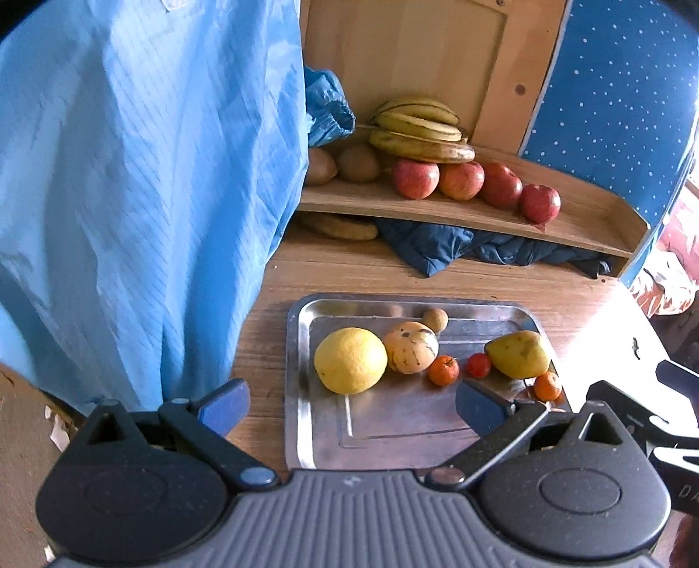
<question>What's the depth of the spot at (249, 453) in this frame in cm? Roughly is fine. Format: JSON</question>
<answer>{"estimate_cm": 24}</answer>
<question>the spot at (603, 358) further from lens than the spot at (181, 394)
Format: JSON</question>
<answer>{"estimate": true}</answer>
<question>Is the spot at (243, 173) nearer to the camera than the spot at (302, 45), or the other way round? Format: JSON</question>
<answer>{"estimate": "spot at (243, 173)"}</answer>
